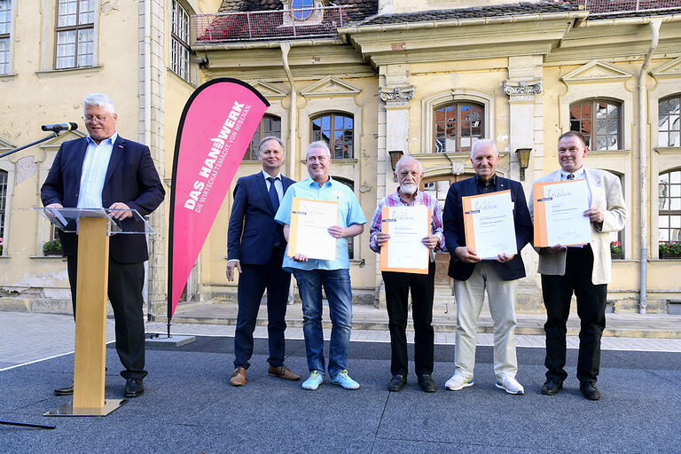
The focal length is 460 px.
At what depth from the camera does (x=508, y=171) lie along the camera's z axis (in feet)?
32.7

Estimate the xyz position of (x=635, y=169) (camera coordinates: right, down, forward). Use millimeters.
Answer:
(6367, -1235, 10016)

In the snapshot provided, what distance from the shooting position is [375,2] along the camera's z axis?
11422 millimetres

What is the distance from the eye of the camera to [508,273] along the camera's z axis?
363cm

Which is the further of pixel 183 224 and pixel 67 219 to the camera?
pixel 183 224

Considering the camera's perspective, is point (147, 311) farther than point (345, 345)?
Yes

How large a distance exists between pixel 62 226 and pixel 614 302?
413 inches

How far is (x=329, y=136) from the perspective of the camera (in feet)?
37.6

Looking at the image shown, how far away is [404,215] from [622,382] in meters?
2.44

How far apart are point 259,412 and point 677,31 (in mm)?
11337

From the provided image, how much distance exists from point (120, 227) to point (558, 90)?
395 inches

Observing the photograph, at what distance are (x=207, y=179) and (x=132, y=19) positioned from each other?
5762mm

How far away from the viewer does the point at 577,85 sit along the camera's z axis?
10.3 meters

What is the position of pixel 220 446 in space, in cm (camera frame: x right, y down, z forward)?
(-65, 119, 252)

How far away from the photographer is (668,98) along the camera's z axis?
1018cm

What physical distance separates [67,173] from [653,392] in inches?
192

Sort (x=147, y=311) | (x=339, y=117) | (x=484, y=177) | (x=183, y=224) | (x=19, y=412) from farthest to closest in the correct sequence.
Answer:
(x=339, y=117), (x=147, y=311), (x=183, y=224), (x=484, y=177), (x=19, y=412)

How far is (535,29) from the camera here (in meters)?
9.63

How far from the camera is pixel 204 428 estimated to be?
277 cm

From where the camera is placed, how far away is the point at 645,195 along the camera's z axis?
9.81m

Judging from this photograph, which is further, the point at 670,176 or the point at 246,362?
the point at 670,176

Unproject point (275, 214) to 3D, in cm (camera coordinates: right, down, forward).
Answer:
(-57, -11, 409)

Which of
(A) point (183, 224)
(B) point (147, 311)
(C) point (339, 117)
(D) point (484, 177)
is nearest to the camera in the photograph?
(D) point (484, 177)
